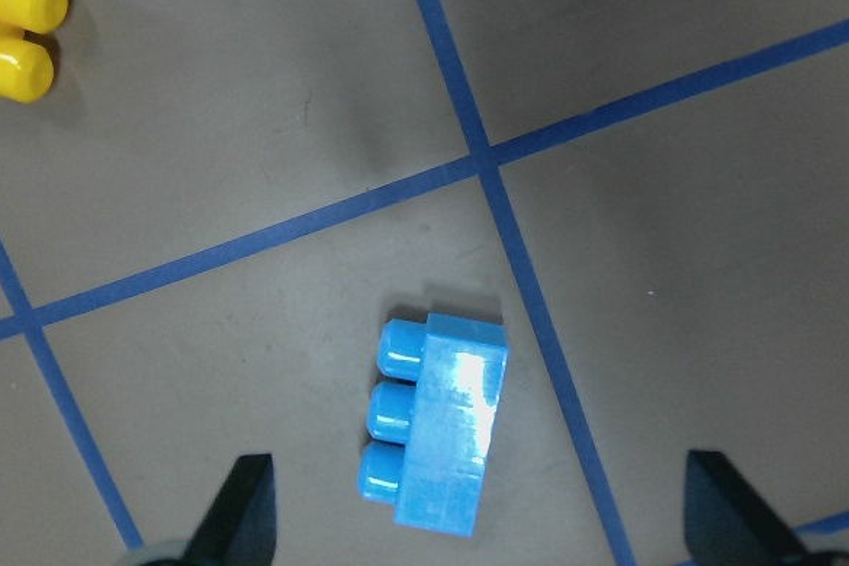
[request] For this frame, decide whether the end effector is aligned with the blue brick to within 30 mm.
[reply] no
